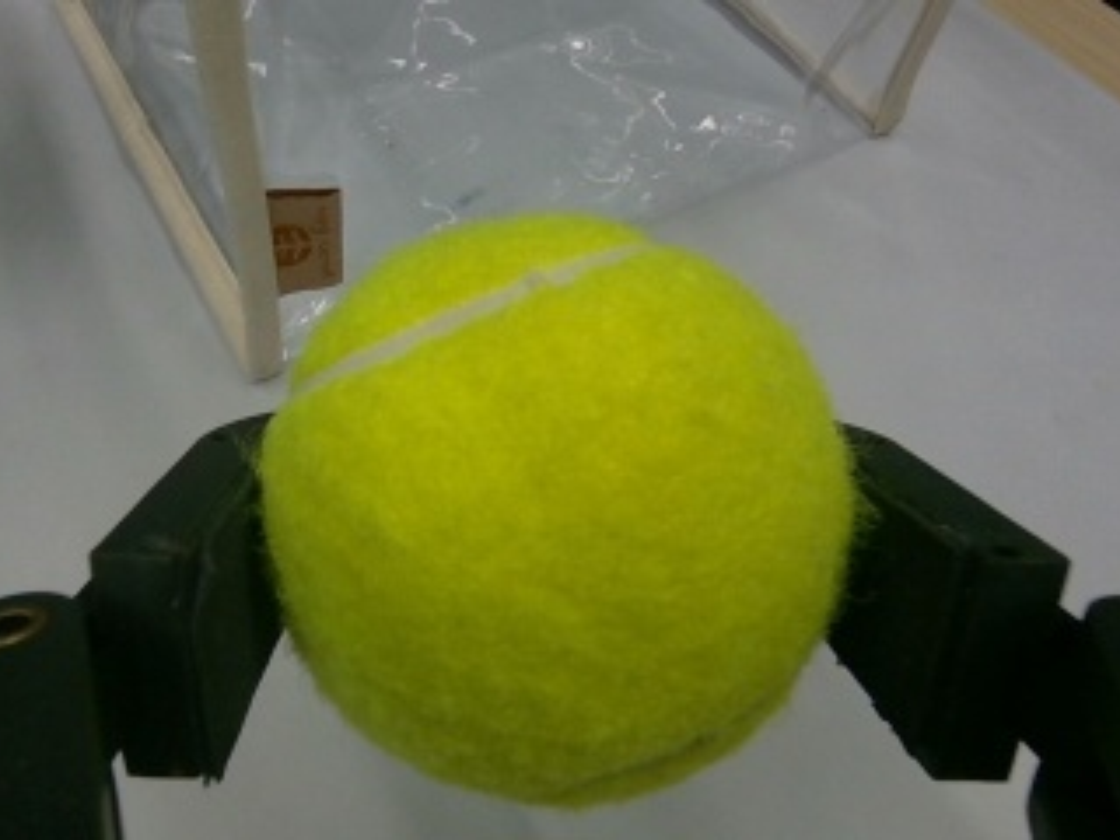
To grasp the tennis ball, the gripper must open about 5.6 cm.
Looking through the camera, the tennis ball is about 6.4 cm away.
